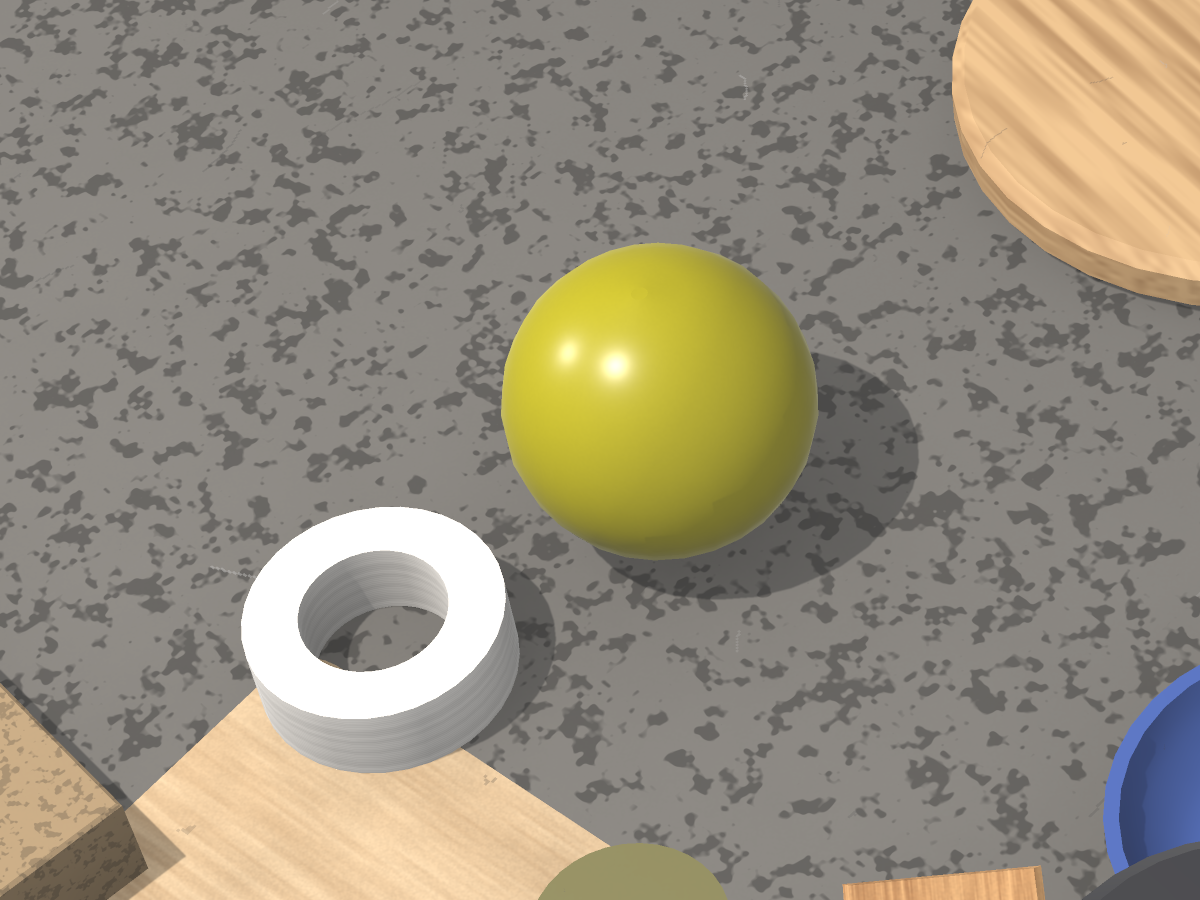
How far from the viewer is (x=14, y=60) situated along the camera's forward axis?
88.4cm

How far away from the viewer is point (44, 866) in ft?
2.27

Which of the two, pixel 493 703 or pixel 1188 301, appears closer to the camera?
pixel 493 703

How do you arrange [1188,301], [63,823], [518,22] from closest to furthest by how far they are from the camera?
[63,823]
[1188,301]
[518,22]

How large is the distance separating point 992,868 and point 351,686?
0.444 feet

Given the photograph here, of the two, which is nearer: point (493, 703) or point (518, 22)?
point (493, 703)

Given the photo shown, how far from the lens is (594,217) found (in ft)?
2.69

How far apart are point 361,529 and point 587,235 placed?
0.11 metres

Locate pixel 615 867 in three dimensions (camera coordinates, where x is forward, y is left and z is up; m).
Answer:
(0.517, -0.002, -0.062)

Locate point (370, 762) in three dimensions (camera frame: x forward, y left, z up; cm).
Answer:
(72.0, 4.7, -6.4)

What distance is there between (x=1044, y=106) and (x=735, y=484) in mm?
148

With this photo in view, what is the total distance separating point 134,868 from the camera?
0.71 m

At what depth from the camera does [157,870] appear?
71.4cm

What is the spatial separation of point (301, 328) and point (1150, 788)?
239mm

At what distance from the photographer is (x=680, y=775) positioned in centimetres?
71.2

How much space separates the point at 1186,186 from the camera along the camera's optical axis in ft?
2.56

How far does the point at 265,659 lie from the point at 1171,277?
216 millimetres

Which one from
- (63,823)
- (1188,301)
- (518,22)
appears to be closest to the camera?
(63,823)

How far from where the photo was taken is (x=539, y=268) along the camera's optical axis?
0.81 meters

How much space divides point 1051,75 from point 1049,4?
2.4 centimetres

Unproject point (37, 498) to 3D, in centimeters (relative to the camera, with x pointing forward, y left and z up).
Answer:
(78.6, 12.7, -1.1)

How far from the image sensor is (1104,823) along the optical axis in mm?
664
